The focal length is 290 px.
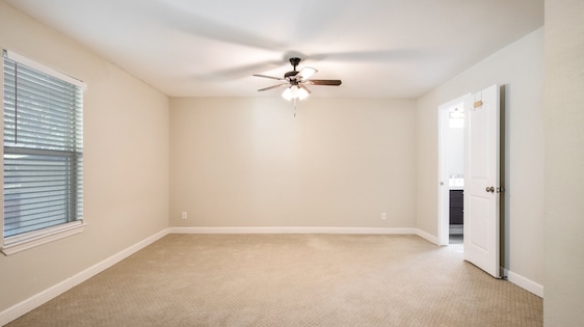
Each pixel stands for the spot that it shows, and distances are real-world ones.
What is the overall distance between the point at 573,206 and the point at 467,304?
1.57m

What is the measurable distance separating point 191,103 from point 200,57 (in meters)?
2.07

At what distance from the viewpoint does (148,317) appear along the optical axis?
7.48 feet

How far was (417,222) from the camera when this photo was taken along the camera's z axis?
5.15 meters

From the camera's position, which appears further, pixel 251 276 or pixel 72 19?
pixel 251 276

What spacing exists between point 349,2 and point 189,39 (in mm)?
1576

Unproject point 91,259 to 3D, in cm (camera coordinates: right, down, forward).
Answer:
(-220, 105, 316)

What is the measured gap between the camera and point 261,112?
5.21m

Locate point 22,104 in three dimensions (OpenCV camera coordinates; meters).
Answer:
(-2.19, -0.48, 2.34)

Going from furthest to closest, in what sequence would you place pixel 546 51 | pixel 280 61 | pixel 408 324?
pixel 280 61 > pixel 408 324 > pixel 546 51

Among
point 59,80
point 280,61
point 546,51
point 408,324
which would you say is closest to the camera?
point 546,51

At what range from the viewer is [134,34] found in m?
2.73

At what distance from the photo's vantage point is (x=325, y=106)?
5.22 meters

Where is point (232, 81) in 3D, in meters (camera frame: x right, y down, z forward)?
(-0.87, -1.20, 4.23)

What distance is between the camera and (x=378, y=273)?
3.26 m

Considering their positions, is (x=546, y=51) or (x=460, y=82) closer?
(x=546, y=51)

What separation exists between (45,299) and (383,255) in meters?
3.68

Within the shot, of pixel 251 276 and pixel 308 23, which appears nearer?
pixel 308 23

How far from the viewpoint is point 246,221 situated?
5.21 m

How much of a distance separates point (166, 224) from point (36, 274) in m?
2.67

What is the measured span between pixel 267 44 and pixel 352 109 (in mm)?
2684

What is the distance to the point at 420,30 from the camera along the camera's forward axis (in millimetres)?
2645

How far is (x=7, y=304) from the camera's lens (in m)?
2.20
